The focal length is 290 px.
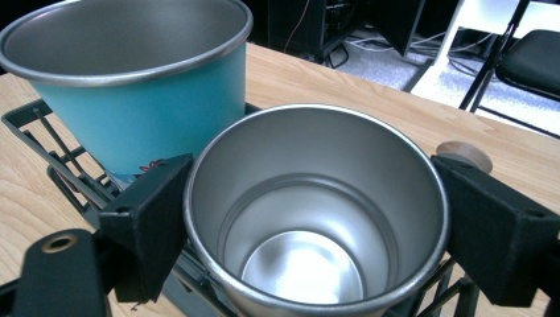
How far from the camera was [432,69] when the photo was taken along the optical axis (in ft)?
5.142

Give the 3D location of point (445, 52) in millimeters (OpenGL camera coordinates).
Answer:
(886, 566, -1520)

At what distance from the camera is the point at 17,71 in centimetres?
7.9

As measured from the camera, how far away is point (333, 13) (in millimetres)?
1574

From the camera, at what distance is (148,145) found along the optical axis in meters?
0.100

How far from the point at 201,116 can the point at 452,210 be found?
0.085 m

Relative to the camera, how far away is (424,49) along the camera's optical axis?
5.598ft

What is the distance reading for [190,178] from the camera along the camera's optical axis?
8.1 cm

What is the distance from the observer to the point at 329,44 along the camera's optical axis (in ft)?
5.282

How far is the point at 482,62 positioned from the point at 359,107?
1.728m

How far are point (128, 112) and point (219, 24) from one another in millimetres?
67

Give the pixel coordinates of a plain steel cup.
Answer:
(311, 218)

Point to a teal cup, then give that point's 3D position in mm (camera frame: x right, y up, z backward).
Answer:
(145, 105), at (-40, 16, -87)

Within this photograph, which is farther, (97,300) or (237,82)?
(237,82)

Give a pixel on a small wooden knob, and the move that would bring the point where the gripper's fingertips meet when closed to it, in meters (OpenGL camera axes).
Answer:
(465, 155), offset (0.183, 0.010, -0.181)

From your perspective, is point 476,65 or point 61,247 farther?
point 476,65

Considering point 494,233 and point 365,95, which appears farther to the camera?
point 365,95

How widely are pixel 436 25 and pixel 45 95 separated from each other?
1902 mm

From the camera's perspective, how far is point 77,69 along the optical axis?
0.403 ft

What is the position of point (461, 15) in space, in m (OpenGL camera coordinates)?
(0.883, 0.694, -1.382)
